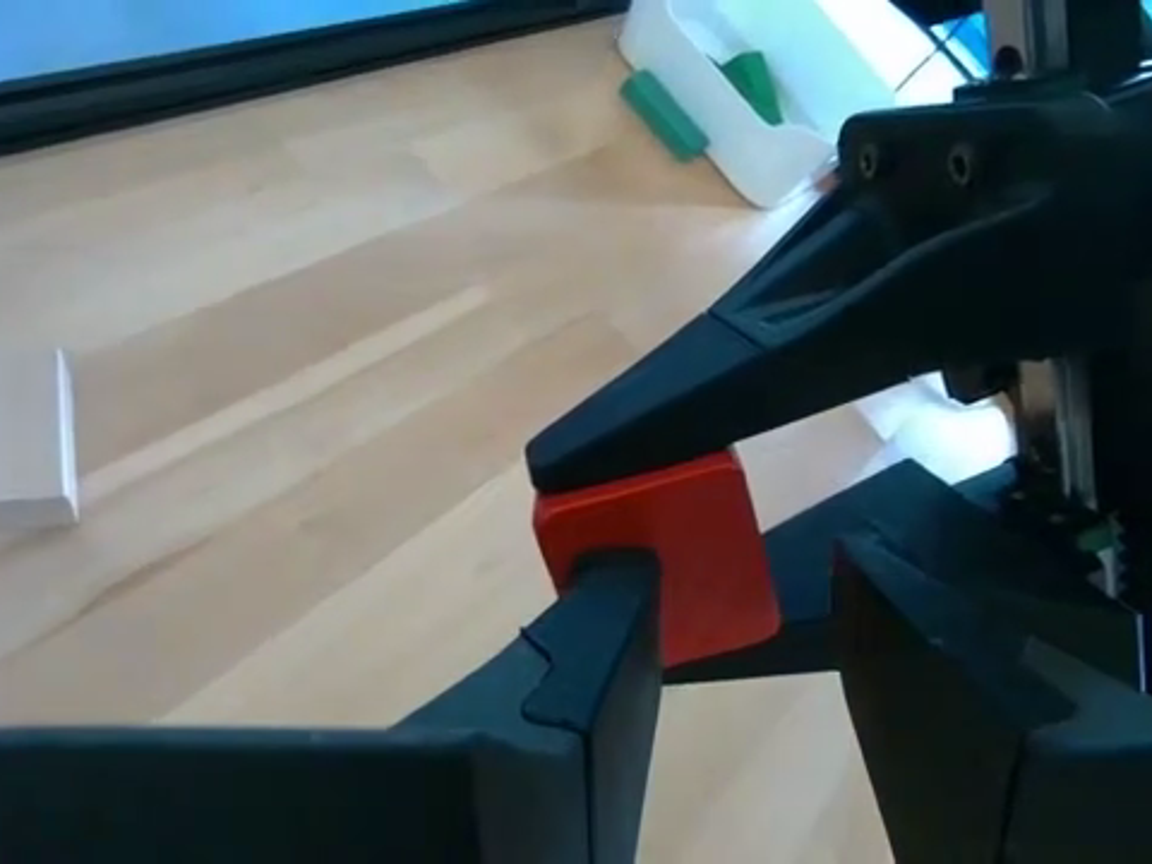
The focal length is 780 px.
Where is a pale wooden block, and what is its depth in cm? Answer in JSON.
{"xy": [18, 478], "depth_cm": 26.5}
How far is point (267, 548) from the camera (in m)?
0.323
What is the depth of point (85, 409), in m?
0.311
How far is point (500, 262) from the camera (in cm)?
45.5
